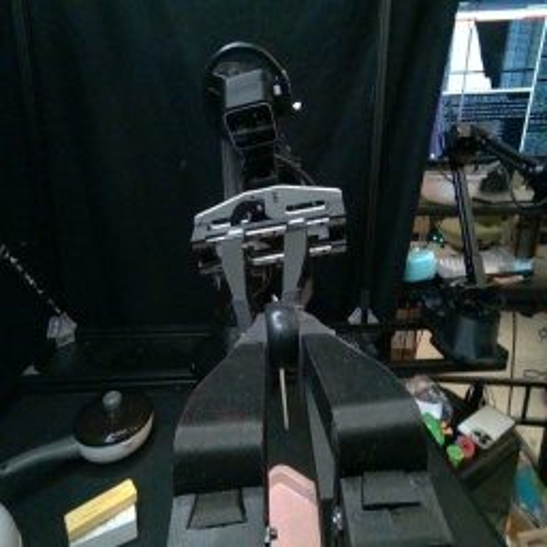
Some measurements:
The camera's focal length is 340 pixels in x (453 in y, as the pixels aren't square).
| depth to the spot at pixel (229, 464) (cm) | 7.0 |
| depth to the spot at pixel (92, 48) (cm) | 69.4 |
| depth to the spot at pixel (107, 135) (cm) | 72.5 |
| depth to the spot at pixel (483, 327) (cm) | 69.1 |
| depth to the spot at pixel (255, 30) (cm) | 70.5 |
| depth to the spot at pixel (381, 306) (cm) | 86.0 |
